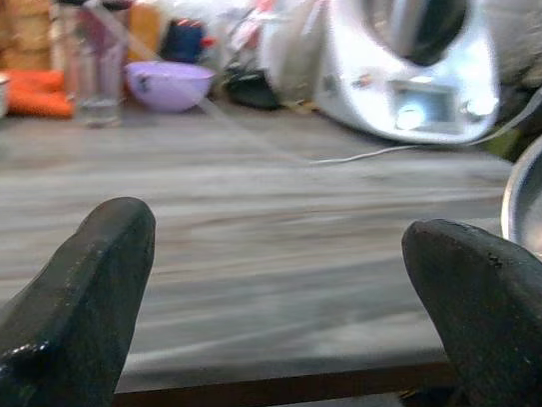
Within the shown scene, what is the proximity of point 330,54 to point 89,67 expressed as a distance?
1.186 feet

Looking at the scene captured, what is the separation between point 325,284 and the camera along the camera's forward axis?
11.01 inches

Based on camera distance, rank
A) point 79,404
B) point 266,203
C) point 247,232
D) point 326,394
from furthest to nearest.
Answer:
point 266,203
point 247,232
point 326,394
point 79,404

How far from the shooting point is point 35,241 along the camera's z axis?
0.916 ft

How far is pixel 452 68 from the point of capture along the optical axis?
0.674m

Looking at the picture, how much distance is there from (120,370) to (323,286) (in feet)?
0.684

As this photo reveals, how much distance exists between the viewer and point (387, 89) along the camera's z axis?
634 mm

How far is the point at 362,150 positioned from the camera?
23.21 inches

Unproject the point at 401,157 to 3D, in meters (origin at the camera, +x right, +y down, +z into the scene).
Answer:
(0.186, -0.066, 0.585)

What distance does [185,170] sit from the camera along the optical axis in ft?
1.415

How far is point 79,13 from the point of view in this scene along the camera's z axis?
1.433 feet

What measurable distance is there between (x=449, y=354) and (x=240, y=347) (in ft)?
0.489

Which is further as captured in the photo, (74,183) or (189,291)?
(74,183)

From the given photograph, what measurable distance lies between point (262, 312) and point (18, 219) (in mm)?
201

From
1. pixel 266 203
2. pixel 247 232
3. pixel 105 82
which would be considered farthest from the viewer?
pixel 105 82

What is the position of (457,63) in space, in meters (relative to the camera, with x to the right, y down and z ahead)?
(0.309, -0.232, 0.679)

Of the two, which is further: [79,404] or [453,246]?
[453,246]

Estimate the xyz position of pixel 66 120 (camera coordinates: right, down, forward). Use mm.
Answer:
(-271, -110, 530)

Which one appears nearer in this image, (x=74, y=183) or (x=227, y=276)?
(x=227, y=276)

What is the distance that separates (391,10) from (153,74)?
390 millimetres

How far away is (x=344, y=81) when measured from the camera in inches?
24.50

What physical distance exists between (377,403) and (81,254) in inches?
31.00

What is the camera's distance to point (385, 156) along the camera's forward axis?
579 mm
